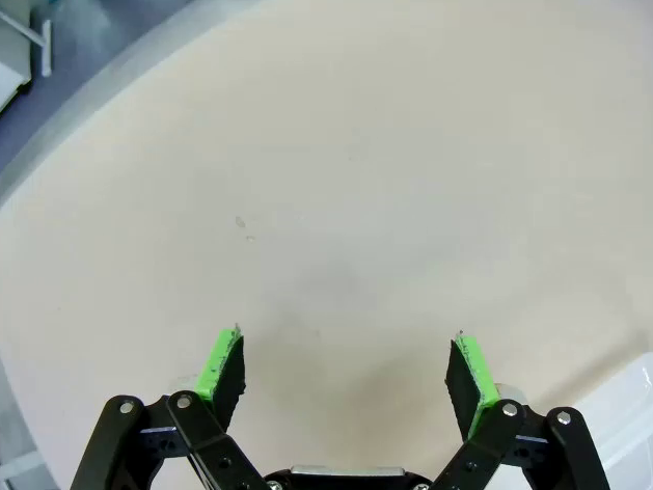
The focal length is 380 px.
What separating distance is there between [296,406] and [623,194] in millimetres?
284

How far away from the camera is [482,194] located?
0.771 ft

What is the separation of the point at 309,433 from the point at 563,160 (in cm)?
26.2

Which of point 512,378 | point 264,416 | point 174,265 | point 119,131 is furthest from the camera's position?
point 119,131

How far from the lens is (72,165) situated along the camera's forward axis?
0.952ft

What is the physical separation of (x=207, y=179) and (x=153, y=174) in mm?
50

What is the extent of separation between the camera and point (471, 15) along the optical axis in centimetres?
25.0

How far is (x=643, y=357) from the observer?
20.2 cm

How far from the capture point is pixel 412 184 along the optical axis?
0.243 meters

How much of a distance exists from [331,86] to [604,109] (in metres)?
0.219

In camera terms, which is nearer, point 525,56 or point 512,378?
point 512,378

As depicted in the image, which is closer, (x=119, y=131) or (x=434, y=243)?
(x=434, y=243)

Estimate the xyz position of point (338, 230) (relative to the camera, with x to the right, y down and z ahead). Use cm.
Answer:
(0.8, -0.9, 24.6)

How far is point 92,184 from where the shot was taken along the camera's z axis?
0.283 metres

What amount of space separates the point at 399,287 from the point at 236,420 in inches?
5.82

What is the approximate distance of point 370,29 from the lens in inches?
10.25

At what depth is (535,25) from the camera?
0.792 ft

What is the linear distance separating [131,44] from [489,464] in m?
1.468

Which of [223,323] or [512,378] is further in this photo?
[223,323]

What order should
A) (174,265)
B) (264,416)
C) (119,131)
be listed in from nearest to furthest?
1. (264,416)
2. (174,265)
3. (119,131)

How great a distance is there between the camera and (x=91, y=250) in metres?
0.276

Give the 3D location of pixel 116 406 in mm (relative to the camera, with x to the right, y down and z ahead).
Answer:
(-62, 47, 91)

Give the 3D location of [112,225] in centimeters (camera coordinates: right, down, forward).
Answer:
(-17.5, -1.6, 27.4)
